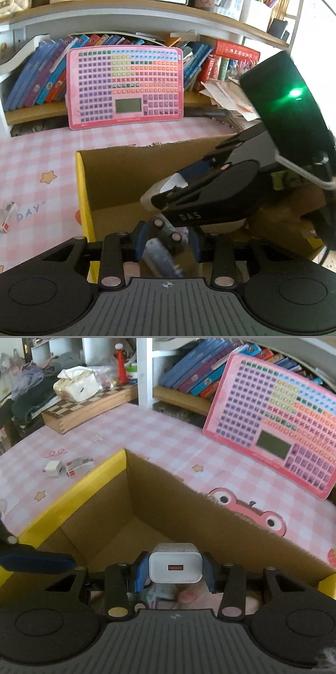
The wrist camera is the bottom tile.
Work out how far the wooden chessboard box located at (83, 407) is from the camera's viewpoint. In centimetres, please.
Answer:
The wooden chessboard box located at (83, 407) sits 43.4 cm from the camera.
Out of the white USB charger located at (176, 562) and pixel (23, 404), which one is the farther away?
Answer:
Between the white USB charger located at (176, 562) and pixel (23, 404), the object deeper in the scene is pixel (23, 404).
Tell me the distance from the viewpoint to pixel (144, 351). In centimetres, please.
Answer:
Looking through the camera, pixel (144, 351) is about 38.2 cm away.
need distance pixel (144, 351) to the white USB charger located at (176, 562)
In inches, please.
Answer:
The vector from pixel (144, 351) to the white USB charger located at (176, 562) has a length of 20.2 in.
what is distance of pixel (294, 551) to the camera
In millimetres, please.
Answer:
Seen from the camera, pixel (294, 551) lies at a depth of 130 mm.
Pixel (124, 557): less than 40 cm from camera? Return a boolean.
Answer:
True
